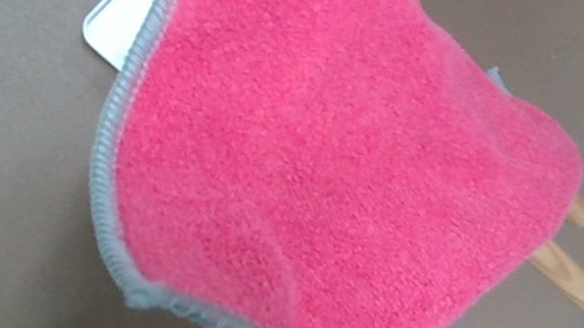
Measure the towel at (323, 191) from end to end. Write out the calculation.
Real size ≈ 12.0 cm
Edge pixels: (154, 2), (444, 327)
Size in the image = √((444 - 154)² + (327 - 2)²) = 436 px
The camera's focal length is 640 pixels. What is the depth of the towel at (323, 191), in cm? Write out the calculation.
Depth = focal length · real size / size in the image = 640 · 12.0 / 436 = 17.6 cm
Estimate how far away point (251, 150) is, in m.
0.175
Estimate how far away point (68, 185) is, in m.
0.306
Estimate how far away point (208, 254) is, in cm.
15.4
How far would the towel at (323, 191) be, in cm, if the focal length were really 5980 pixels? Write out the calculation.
Depth = focal length · real size / size in the image = 5980 · 12.0 / 436 = 164.6 cm
